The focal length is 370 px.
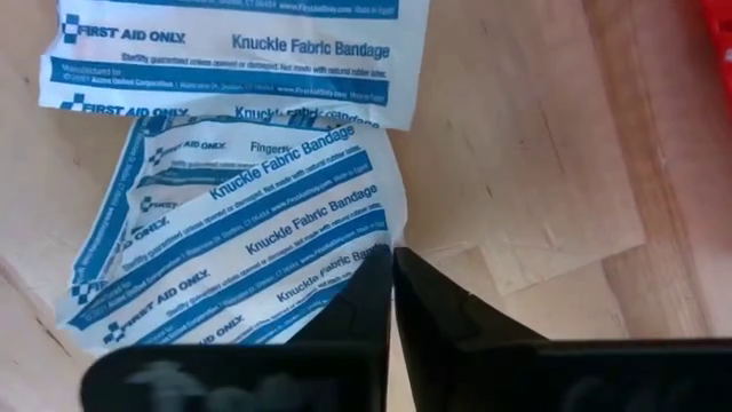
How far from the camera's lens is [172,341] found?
0.379 feet

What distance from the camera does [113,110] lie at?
0.095 meters

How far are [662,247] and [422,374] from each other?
82 mm

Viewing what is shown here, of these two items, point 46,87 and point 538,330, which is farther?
point 538,330

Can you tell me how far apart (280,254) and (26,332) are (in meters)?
0.095

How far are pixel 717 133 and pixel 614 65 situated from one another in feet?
0.111

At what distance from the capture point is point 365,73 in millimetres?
92

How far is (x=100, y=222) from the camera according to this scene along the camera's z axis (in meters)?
0.109

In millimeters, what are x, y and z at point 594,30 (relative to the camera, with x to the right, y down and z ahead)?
(55, -42, 88)

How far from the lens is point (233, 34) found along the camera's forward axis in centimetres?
8.9

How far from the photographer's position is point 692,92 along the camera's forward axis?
92 mm

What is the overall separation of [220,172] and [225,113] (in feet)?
0.053

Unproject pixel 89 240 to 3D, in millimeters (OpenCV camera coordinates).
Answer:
(-82, 11, 111)

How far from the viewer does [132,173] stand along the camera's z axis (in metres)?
0.103

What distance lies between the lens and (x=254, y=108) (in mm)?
96

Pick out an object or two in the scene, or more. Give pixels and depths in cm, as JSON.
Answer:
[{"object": "bandage packet", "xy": [247, 234], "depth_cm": 10.7}]

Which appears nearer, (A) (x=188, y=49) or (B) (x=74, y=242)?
(A) (x=188, y=49)
